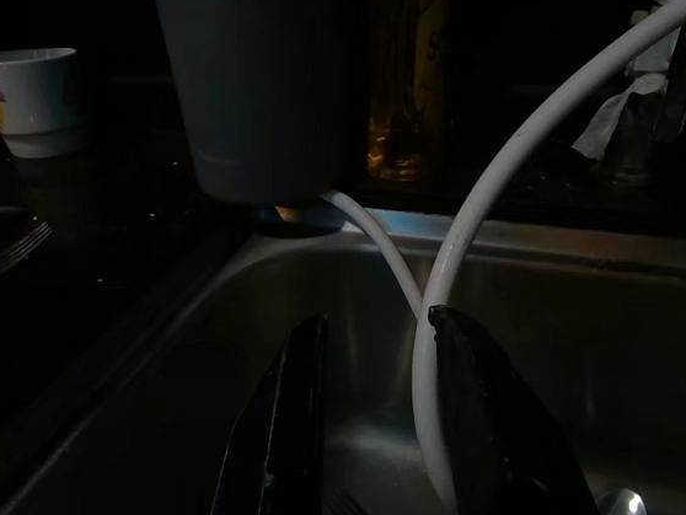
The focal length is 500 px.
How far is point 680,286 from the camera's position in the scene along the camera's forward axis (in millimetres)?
295

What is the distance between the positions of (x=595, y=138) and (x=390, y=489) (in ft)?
0.919

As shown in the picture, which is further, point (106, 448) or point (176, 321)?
point (176, 321)

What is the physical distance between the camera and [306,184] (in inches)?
13.26

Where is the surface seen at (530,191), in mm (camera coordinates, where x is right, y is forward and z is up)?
(127, 336, 45)

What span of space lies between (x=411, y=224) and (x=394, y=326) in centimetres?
7.2

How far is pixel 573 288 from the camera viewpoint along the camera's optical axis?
0.311 metres

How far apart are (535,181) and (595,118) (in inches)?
2.15

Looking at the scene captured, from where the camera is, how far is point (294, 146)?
320mm

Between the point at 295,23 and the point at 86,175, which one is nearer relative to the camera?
the point at 295,23

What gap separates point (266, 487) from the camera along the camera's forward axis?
64mm

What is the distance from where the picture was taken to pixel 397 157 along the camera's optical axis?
1.163ft

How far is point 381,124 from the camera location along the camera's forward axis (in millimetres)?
346

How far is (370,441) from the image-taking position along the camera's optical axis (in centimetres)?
38.0

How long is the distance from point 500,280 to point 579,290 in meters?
0.048

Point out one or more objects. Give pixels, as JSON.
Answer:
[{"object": "hose", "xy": [425, 365]}]

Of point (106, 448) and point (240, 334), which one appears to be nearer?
point (106, 448)

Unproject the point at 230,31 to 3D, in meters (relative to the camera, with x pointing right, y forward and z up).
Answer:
(-0.064, 0.280, 0.128)
